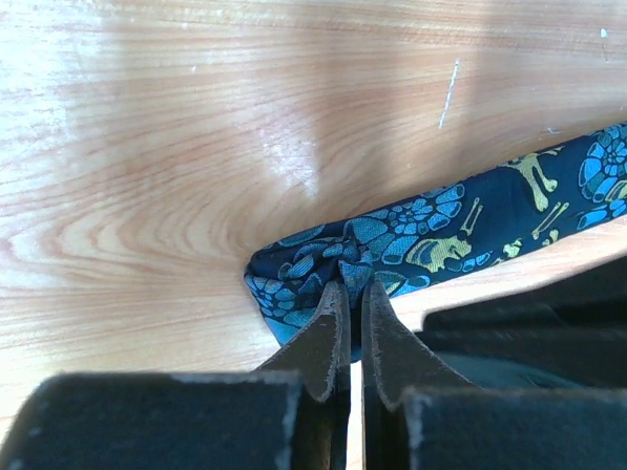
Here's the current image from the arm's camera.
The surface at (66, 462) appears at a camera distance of 0.03 m.
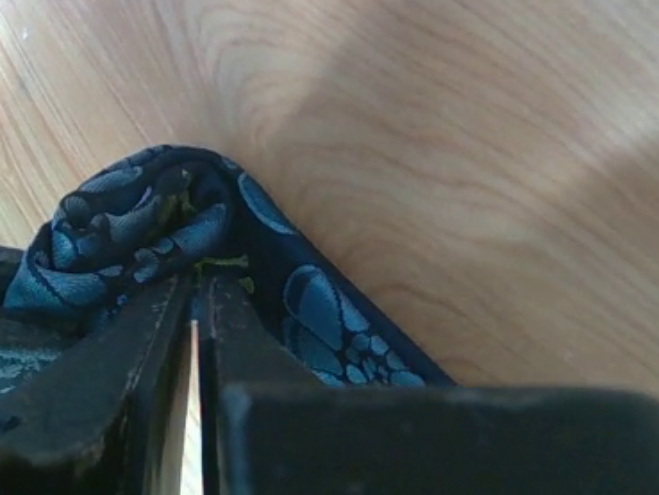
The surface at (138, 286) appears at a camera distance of 0.12 m.
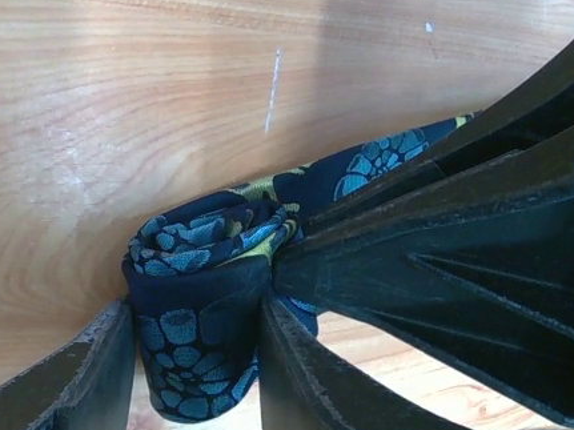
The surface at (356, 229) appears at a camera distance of 0.14 m.
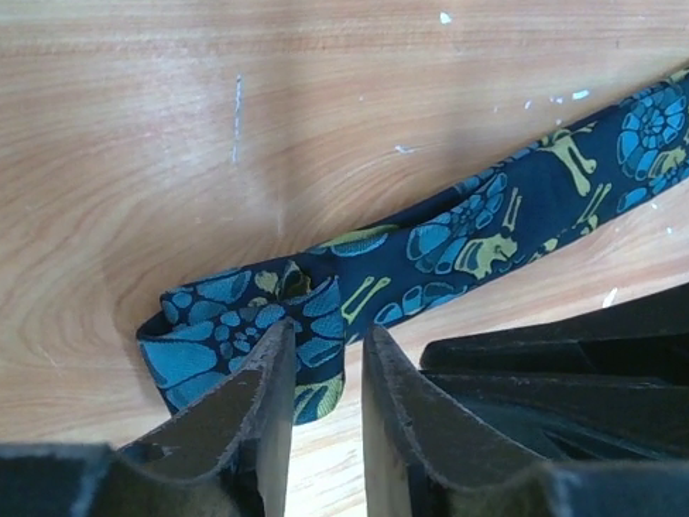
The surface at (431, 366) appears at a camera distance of 0.17 m.
